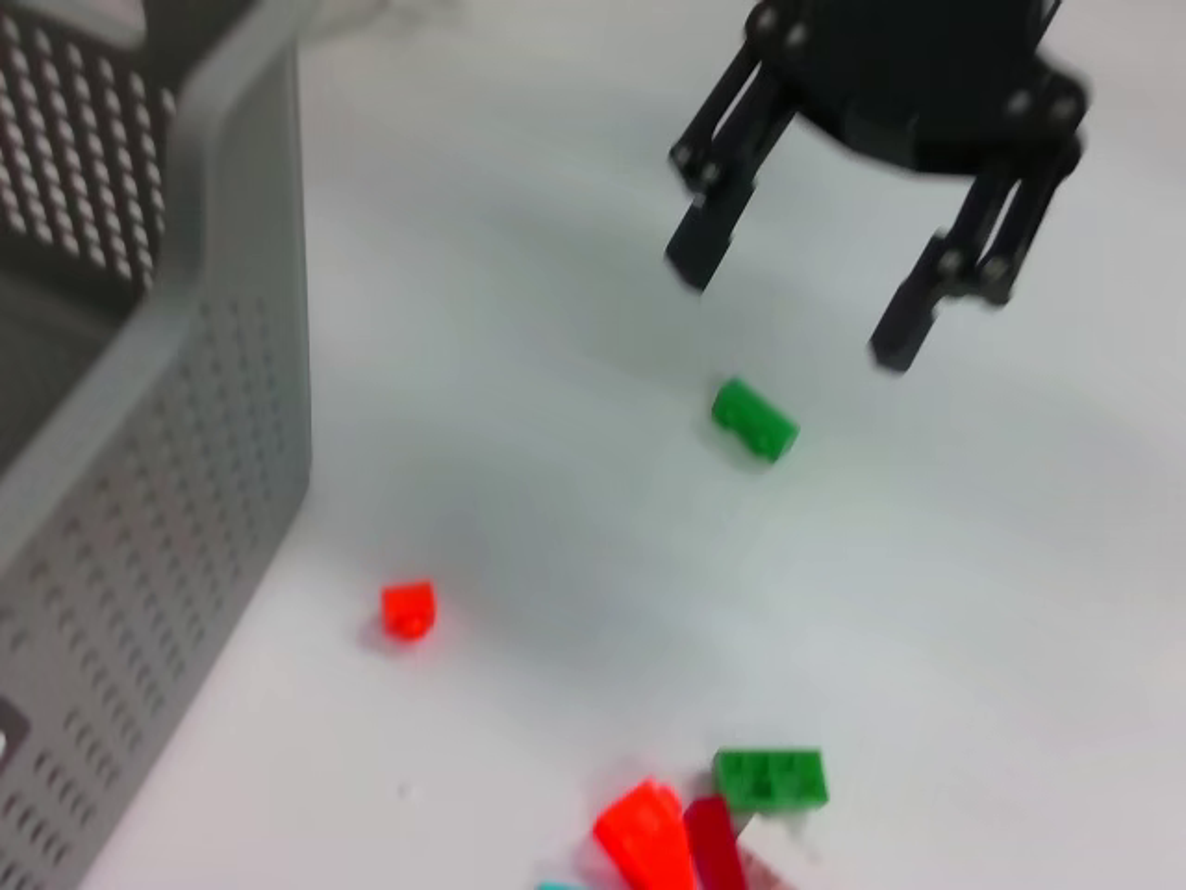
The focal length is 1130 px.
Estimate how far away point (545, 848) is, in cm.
32.0
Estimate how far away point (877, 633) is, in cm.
37.5
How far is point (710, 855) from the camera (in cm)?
31.4
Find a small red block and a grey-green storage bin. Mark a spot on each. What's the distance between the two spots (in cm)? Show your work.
Small red block: at (410, 603), depth ~ 34.1 cm
Grey-green storage bin: at (154, 329), depth ~ 20.9 cm
Gap across the image ~ 7.4 cm
Depth gap = 34.1 - 20.9 = 13.2 cm
Distance = sqrt(gap across the image**2 + depth gap**2) = sqrt(7.4**2 + 13.2**2) = 15.1 cm
